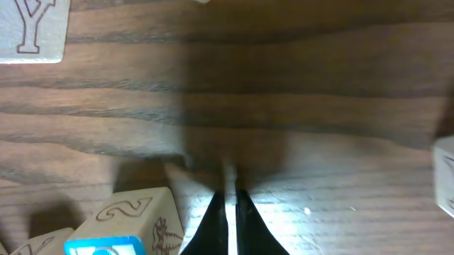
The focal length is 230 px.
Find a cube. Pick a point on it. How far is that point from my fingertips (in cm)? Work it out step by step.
Where the fingertips would meet: pixel (224, 210), depth ≈ 9.5 cm
Cube: pixel (133, 227), depth ≈ 7.7 cm
Ahead = object depth − fingertip depth = 7.7 − 9.5 = -1.8 cm
Right of the fingertips ≈ -3.1 cm
Down from the fingertips ≈ -0.1 cm
Distance = √(ahead² + right² + down²) = √((-1.8)² + (-3.1)² + (-0.1)²) = 3.6 cm
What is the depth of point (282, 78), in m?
0.085
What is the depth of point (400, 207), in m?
0.094
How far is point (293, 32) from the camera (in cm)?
8.0
